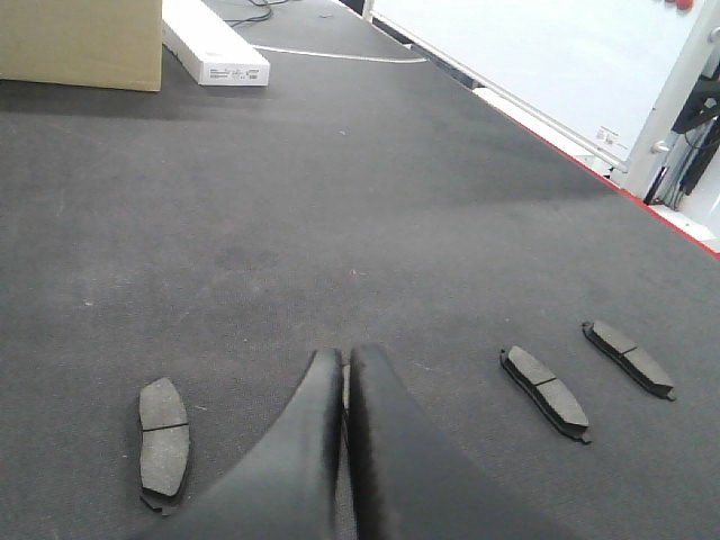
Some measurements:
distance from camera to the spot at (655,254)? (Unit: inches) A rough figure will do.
33 inches.
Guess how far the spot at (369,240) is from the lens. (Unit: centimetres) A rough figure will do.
70 centimetres.
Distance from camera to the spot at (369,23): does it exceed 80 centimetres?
Yes.
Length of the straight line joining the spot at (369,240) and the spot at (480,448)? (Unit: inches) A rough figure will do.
12 inches.
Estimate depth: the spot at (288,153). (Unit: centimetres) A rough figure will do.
87 centimetres.
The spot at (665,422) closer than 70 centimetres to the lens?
Yes.
